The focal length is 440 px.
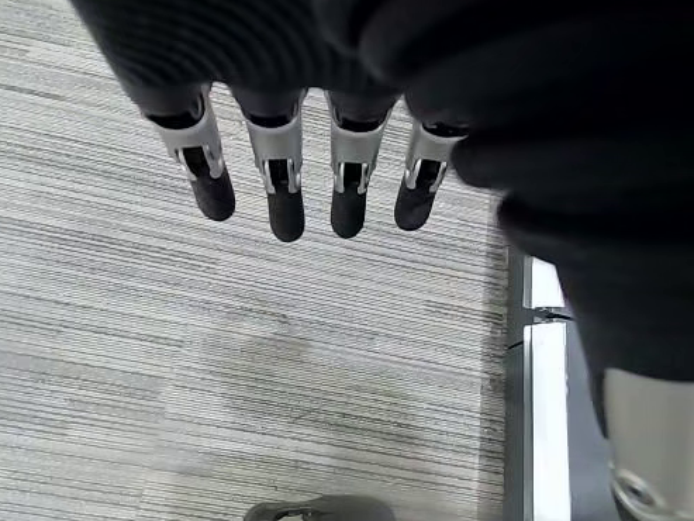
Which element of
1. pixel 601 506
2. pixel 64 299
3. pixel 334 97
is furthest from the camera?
pixel 64 299

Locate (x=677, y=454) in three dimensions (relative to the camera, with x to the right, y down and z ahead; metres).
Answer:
(0.051, 0.030, 0.067)

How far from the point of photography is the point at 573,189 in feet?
0.207

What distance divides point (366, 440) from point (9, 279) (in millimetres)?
488

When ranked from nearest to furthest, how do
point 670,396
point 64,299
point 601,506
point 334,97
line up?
1. point 670,396
2. point 334,97
3. point 601,506
4. point 64,299

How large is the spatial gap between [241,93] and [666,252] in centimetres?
9.0

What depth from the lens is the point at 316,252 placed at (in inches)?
23.73

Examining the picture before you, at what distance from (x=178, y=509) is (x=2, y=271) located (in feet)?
1.201

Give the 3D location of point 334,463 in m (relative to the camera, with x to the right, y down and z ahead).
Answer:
(-0.015, 0.250, 0.515)

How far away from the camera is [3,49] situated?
0.635 metres

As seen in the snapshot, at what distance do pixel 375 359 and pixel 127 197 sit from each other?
39.3cm

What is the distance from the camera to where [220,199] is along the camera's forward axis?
0.173 meters

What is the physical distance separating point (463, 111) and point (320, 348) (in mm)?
514

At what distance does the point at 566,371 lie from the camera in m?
0.502

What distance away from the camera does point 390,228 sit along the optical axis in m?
0.629

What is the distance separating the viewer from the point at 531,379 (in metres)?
0.502

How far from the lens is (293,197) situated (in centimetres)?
19.0

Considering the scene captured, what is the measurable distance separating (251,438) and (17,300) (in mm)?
335

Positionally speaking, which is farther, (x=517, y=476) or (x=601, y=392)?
(x=517, y=476)

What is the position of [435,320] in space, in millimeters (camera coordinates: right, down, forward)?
(120, 82, 593)

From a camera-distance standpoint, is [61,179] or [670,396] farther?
[61,179]

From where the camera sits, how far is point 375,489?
511mm

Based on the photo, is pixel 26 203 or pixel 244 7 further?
pixel 26 203
